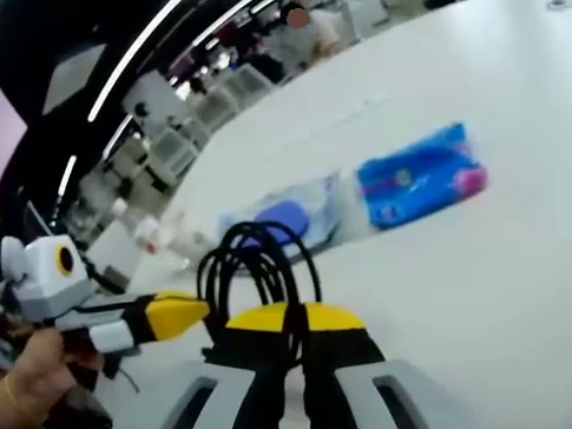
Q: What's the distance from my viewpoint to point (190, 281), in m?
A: 0.402 m
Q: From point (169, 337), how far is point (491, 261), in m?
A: 0.251 m
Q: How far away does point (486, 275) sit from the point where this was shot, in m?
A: 0.143 m
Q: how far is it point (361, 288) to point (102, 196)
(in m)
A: 5.620 m
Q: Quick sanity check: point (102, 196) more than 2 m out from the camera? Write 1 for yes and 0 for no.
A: 1
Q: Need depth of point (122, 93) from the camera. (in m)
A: 4.036 m
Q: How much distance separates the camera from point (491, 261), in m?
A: 0.146 m
